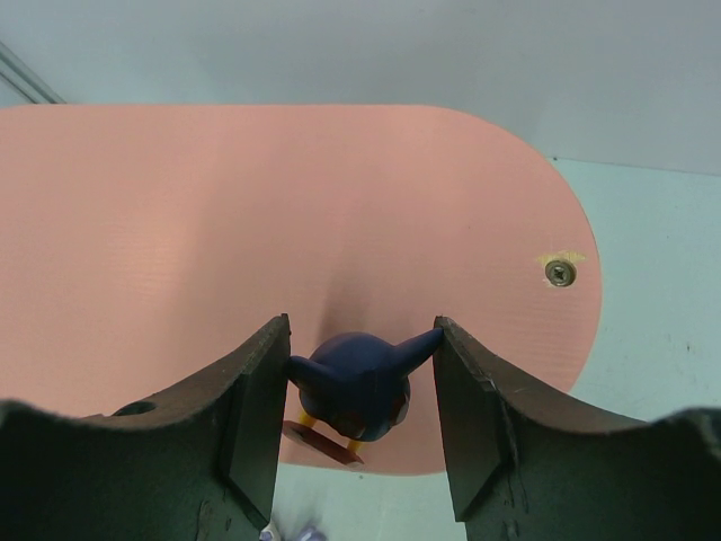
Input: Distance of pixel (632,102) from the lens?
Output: It's about 49.2cm away.
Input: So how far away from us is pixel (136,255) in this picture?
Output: Its depth is about 22.3cm.
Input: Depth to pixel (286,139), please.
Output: Estimated at 23.7cm.
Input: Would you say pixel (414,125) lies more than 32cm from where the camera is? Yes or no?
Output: No
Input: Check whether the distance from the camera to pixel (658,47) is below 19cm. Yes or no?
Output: No
